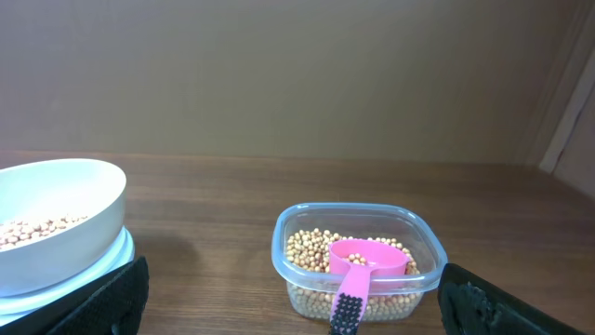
* **sideways alignment to the bowl at (50, 189):** 28.5 cm left.
* **depth of the bowl at (50, 189):** 34.7 cm.
* **the pink scoop depth:** 32.3 cm.
* **end effector tip to the white scale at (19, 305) distance:** 29.3 cm.
* **the pink scoop lateral position vs fingertips:** 8.5 cm right.
